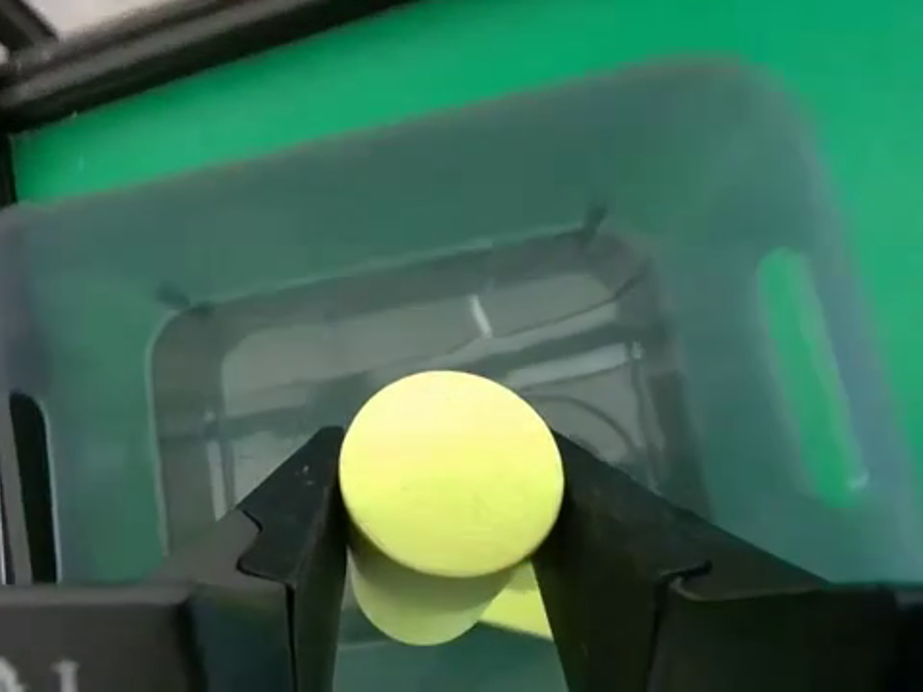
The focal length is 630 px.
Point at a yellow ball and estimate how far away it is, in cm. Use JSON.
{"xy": [450, 477], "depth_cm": 8.1}
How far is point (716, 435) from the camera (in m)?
0.194
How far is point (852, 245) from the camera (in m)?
0.194
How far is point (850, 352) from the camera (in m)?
0.124
